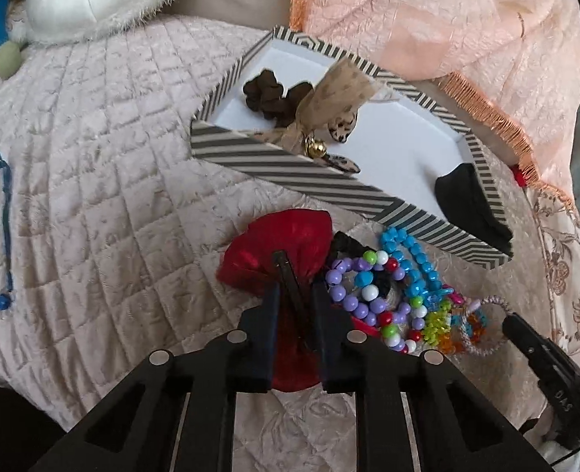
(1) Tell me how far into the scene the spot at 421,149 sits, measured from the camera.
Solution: about 26.7 cm
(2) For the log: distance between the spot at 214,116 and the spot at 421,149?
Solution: about 23.8 cm
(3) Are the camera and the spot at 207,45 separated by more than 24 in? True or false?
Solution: false
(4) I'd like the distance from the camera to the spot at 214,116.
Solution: about 17.6 cm
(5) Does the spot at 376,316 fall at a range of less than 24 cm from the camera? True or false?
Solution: true
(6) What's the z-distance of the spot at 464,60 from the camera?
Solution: about 27.1 cm
